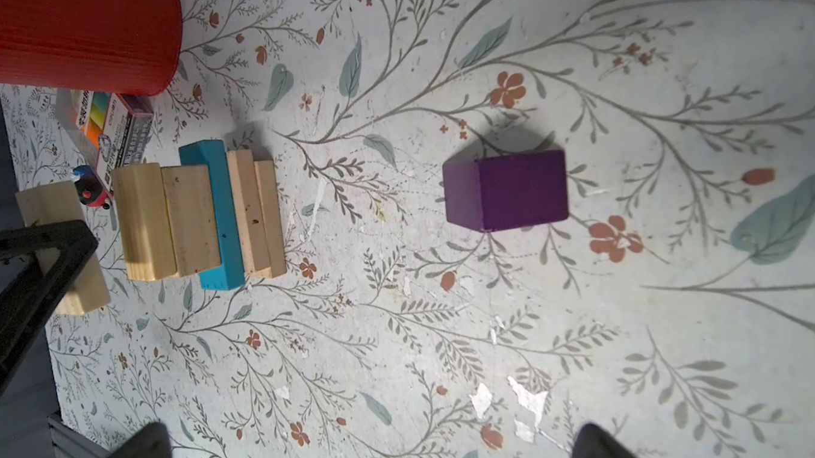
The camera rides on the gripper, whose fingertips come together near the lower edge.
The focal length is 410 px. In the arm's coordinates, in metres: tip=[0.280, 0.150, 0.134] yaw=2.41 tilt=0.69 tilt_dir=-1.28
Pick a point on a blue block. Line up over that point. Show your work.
Blue block: pixel (224, 217)
Spot straight below the gripper: (517, 295)
Gap right in the picture ≈ -0.171 m
Gap up in the picture ≈ 0.028 m
Picture right, in the arm's axes = (cos(yaw), sin(yaw)) = (cos(2.41), sin(2.41)) = (-0.744, 0.668)
Picture up, in the arm's axes = (-sin(yaw), cos(yaw)) = (-0.668, -0.744)
Move = gap right × picture right + gap up × picture up = -0.171 × (-0.744, 0.668) + 0.028 × (-0.668, -0.744) = (0.109, -0.135) m
New position = tip + move = (0.280, 0.150) + (0.109, -0.135) = (0.389, 0.015) m
Length of the move = √(0.109² + (-0.135)²) = 0.174 m
Already lined up (within 0.02 m)? 0.174 ≥ 0.02, so no
